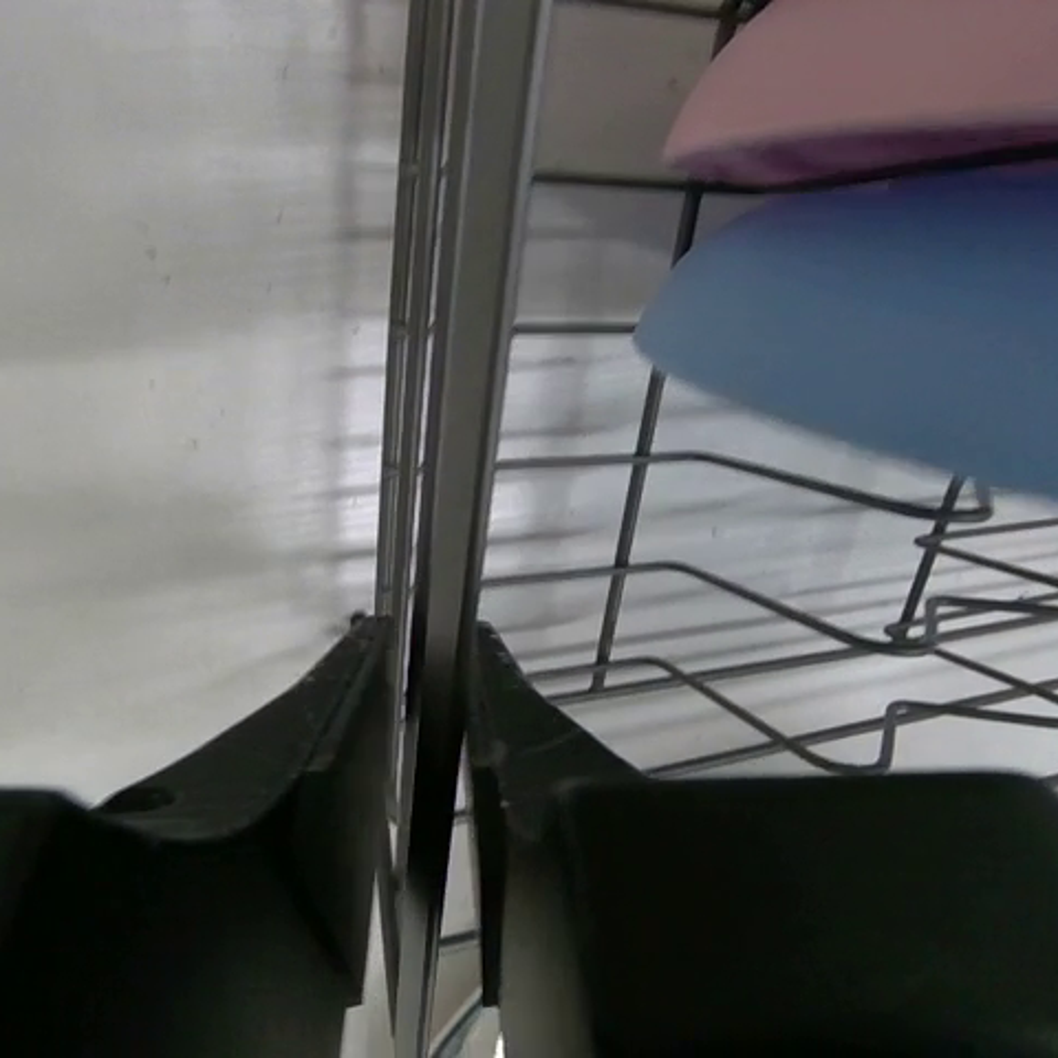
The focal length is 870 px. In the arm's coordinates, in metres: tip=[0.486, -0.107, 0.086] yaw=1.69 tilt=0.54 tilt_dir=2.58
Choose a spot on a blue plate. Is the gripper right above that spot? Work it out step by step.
Blue plate: at (944, 320)
Spot straight below the gripper: (327, 486)
Gap right in the image ≈ 0.051 m
Gap up in the image ≈ 0.060 m
Image right, in the arm's axes = (cos(yaw), sin(yaw)) = (cos(1.69), sin(1.69)) = (-0.119, 0.993)
Image up, in the arm's axes = (-sin(yaw), cos(yaw)) = (-0.993, -0.119)
Move = gap right · image right + gap up · image up = 0.051 · (-0.119, 0.993) + 0.060 · (-0.993, -0.119) = (-0.066, 0.044) m
New position = tip + move = (0.486, -0.107) + (-0.066, 0.044) = (0.420, -0.063) m
Distance to move = √((-0.066)² + 0.044²) = 0.079 m
Lined up (within 0.02 m)? 0.079 ≥ 0.02, so no
